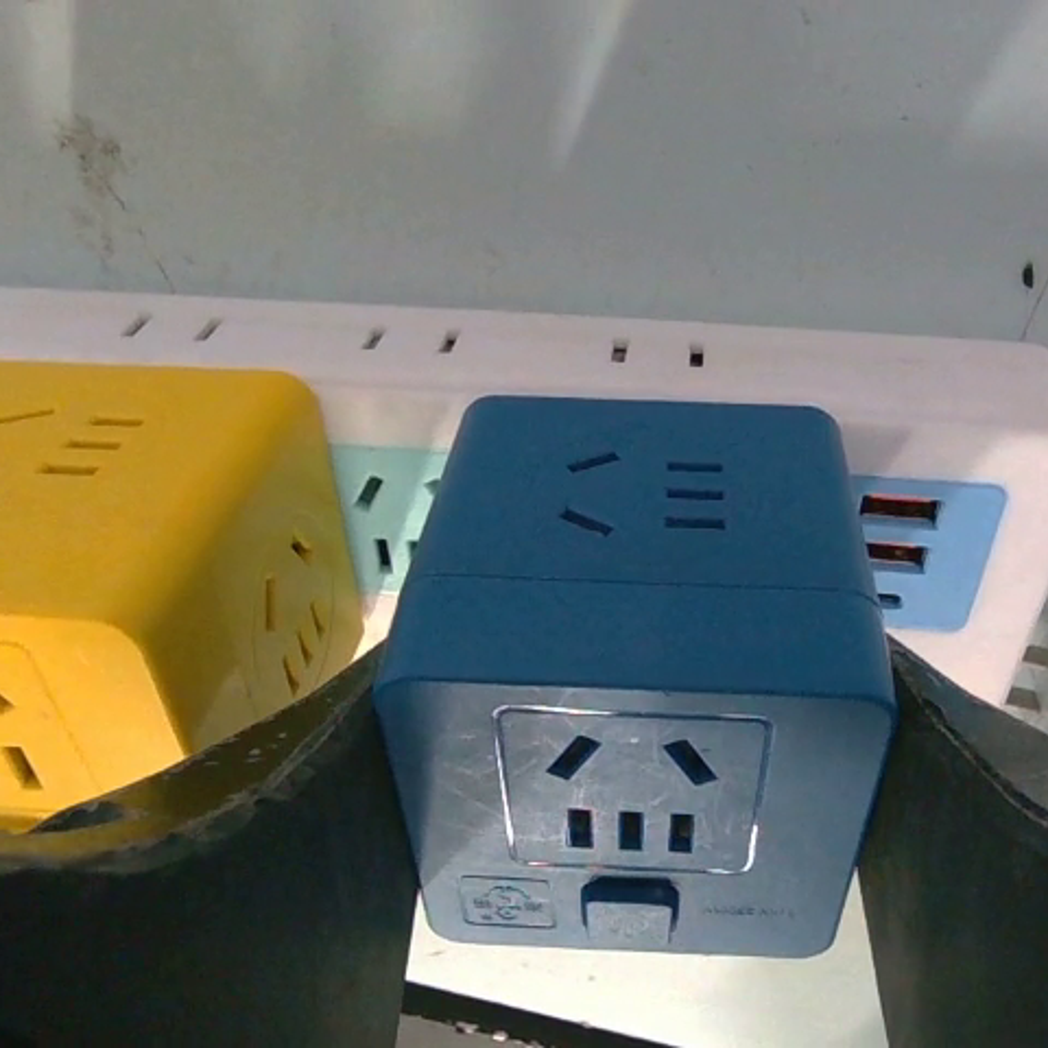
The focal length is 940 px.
Prompt: If the power strip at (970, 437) were in the middle of the frame, which direction, right or left, would the camera turn to put the yellow adapter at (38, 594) there instead?
Response: Left

Prompt: If the power strip and the blue cube plug were towed in a line straight toward the camera, would the power strip be in front?
Response: No

Prompt: Numbering them 1 and 2 from the right in this photo, which gets number 1, the blue cube plug or the yellow adapter?
Response: The blue cube plug

Prompt: In a depth map coloured red for near and blue for far, would the power strip be redder than the blue cube plug?
Response: No

Prompt: If every pixel's y were replaced by height minus y, which side would the power strip land on, left or right?
Response: Right

